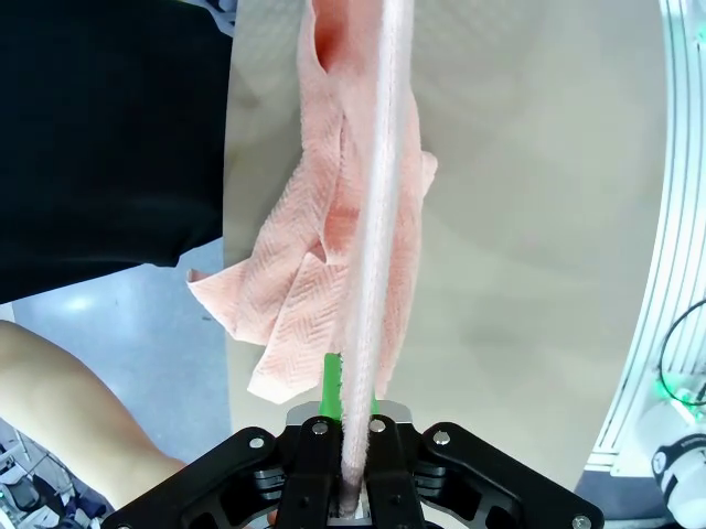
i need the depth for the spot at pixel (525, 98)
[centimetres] approx. 41.9cm
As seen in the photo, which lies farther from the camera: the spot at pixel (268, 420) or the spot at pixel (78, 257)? the spot at pixel (268, 420)
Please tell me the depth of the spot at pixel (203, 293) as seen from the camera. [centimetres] approx. 56.4cm
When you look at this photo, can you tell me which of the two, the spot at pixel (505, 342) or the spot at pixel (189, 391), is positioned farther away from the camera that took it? the spot at pixel (189, 391)
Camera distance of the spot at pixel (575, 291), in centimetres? approx. 45.2cm
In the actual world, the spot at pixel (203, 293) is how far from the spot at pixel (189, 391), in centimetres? approx. 155.7cm
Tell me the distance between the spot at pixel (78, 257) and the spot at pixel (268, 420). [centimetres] approx. 39.7cm
